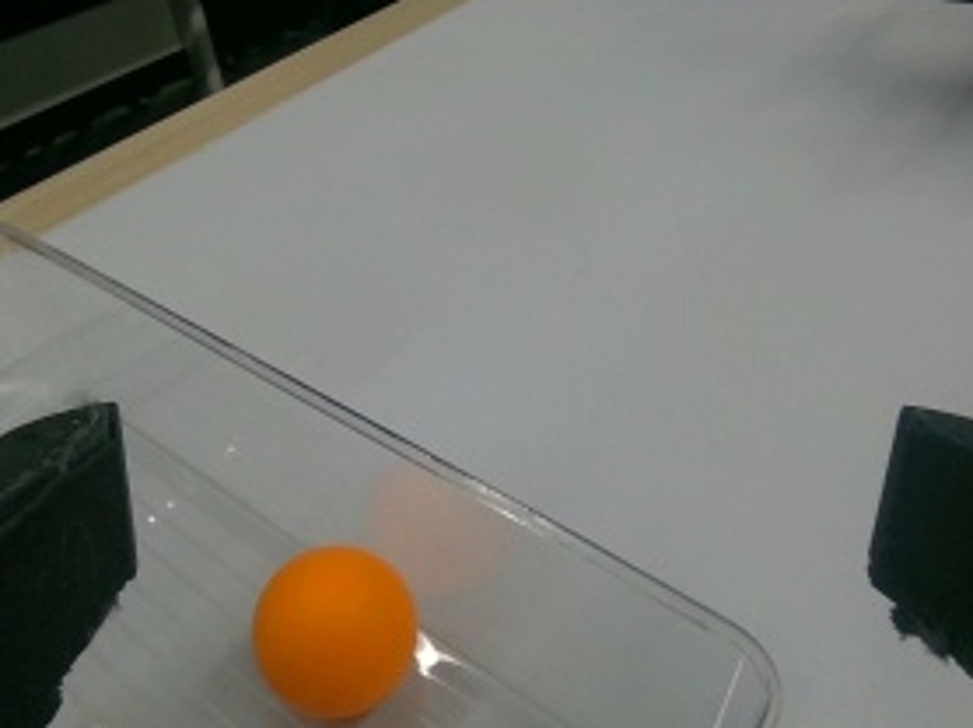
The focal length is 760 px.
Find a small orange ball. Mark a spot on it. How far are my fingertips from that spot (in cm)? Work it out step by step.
Where the fingertips would meet: at (498, 432), depth ≈ 11.4 cm
Small orange ball: at (334, 617), depth ≈ 17.3 cm
Ahead = object depth - fingertip depth = 17.3 - 11.4 = 5.9 cm
Right of the fingertips ≈ -3.2 cm
Down from the fingertips ≈ 4.6 cm
Total distance = sqrt(ahead^2 + right^2 + down^2) = sqrt(5.9^2 + (-3.2)^2 + 4.6^2) = 8.1 cm
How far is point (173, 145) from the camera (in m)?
0.489
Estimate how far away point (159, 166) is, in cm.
46.7
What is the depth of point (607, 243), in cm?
34.3
